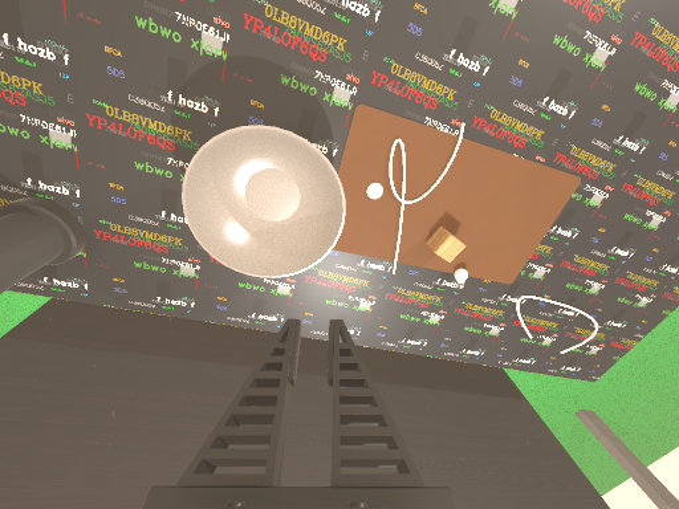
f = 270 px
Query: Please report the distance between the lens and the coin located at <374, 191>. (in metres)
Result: Around 0.395 metres.
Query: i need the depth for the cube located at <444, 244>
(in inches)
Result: Around 16.3 inches.
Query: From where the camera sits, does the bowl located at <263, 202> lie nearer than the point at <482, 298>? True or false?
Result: true
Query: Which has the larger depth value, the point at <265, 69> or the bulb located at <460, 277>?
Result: It's the bulb located at <460, 277>.
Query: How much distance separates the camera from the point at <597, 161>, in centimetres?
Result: That's 41.8 centimetres.
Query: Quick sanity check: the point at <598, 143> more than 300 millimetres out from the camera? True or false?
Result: true
